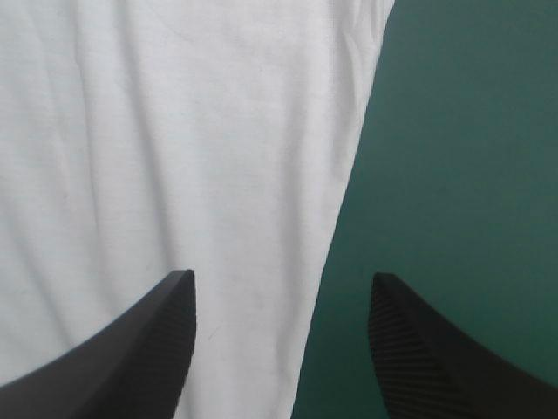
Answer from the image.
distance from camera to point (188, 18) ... 0.212 metres.
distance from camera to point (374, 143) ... 0.223 metres.
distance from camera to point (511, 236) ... 0.230 metres.
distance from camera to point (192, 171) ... 0.222 metres.
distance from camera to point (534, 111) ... 0.222 metres.
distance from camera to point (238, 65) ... 0.214 metres.
